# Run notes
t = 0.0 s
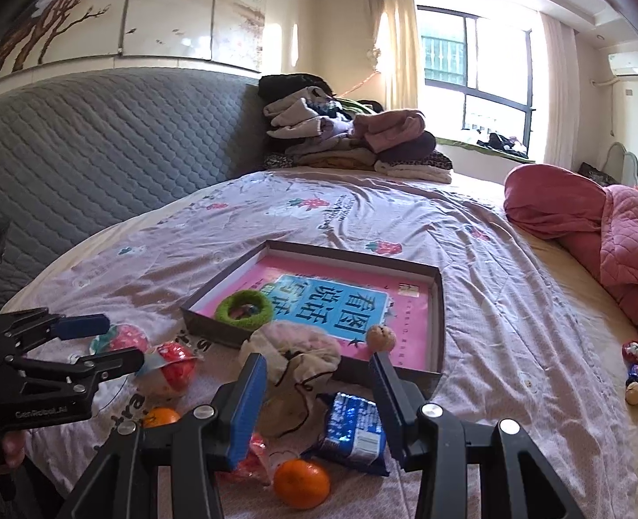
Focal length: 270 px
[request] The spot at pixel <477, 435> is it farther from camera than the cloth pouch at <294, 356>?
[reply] No
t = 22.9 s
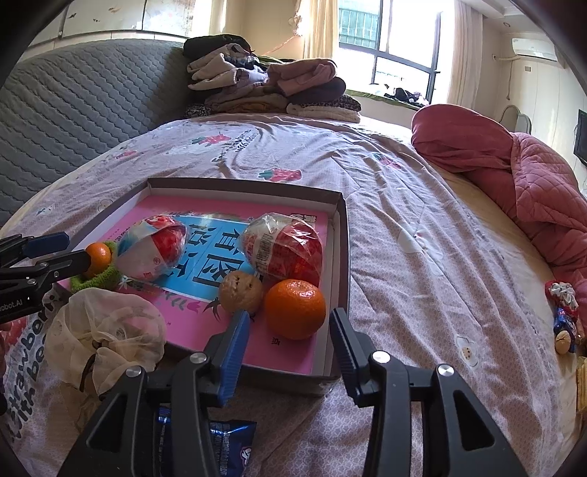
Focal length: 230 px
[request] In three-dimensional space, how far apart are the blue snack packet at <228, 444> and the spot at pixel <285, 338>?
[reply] 3.2 in
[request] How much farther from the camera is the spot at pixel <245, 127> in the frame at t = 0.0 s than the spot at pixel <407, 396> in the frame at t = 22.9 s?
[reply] 48.2 in
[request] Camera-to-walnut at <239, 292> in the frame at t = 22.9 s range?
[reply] 5.7 in
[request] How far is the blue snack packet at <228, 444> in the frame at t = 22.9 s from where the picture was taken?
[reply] 3.1 in
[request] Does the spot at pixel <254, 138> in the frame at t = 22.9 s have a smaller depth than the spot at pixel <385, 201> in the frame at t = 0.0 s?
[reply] Yes
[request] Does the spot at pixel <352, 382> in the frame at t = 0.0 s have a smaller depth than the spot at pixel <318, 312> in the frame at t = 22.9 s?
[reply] No
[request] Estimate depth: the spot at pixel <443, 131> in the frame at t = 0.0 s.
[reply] 108.8 in
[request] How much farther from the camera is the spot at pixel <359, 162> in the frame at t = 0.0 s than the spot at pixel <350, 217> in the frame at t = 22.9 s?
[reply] 40.5 in
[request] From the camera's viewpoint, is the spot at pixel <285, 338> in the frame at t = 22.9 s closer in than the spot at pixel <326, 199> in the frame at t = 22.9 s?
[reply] Yes
